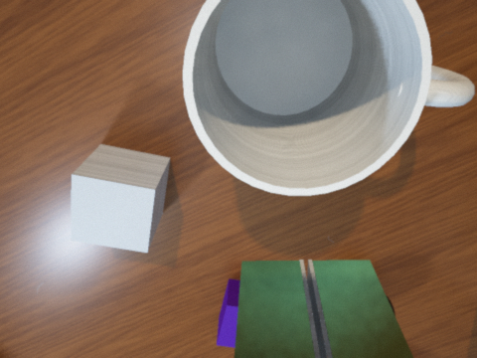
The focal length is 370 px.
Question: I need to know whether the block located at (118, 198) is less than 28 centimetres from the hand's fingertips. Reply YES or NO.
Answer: YES

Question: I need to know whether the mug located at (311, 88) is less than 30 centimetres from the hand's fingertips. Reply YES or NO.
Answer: YES

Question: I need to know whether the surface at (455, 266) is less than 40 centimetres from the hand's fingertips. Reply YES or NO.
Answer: YES

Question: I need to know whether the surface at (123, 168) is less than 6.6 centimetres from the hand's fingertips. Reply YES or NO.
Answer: NO

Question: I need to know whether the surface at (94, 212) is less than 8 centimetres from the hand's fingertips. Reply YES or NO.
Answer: NO

